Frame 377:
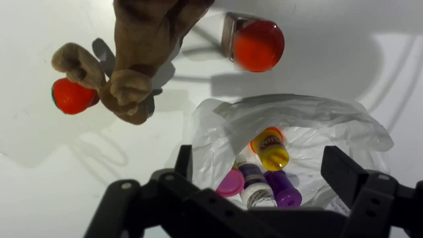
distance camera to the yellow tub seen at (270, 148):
33.2 centimetres
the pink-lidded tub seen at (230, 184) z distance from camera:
35.2 centimetres
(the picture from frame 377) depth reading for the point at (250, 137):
28.8 centimetres
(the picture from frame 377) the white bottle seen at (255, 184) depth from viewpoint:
34.4 centimetres
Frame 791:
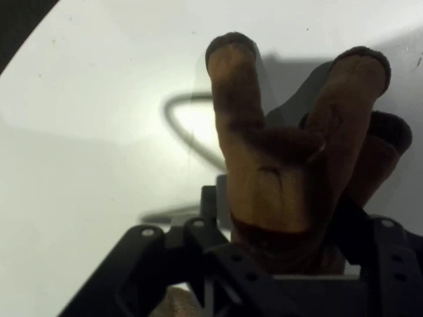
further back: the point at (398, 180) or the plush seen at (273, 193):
the point at (398, 180)
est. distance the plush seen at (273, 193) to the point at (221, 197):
8.0 centimetres
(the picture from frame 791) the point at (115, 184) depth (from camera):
22.9 centimetres
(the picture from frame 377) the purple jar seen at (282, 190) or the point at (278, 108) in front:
the point at (278, 108)
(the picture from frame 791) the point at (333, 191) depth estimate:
14.4 centimetres
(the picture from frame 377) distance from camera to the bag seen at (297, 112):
30.7 centimetres
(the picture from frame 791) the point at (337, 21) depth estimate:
19.3 centimetres
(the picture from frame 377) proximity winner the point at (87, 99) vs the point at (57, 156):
the point at (87, 99)
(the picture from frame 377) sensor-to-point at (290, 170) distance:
40.9 centimetres
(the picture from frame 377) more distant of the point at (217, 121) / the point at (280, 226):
the point at (217, 121)
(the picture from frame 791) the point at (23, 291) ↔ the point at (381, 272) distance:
26.4 centimetres
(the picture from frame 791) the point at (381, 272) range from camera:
8.9 centimetres
